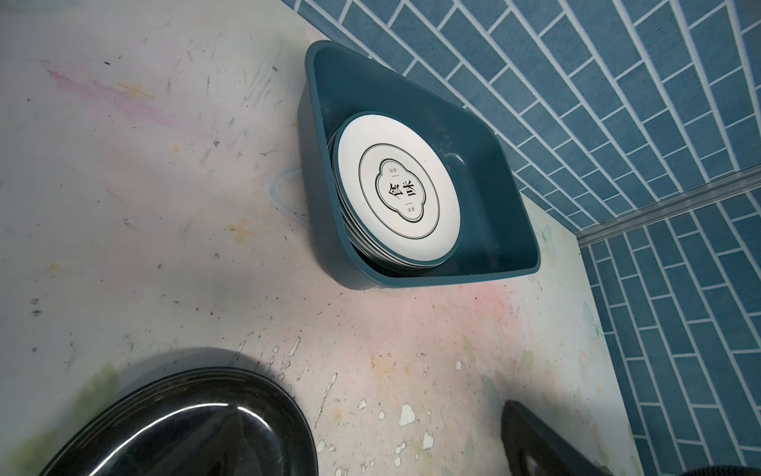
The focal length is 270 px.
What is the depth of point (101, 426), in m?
0.142
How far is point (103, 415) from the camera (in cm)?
14.5
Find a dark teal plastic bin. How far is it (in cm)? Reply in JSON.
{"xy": [350, 86], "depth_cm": 31.9}
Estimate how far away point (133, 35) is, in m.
0.238
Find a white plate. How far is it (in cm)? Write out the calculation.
Position in the image: (408, 215)
Edges: (346, 125), (447, 253)
Apparent size = sqrt((447 - 346)**2 + (253 - 125)**2) = 163 px
Real size ~ 17.0 cm
Depth = focal length * real size / apparent size = 270 * 17.0 / 163 = 28.2 cm
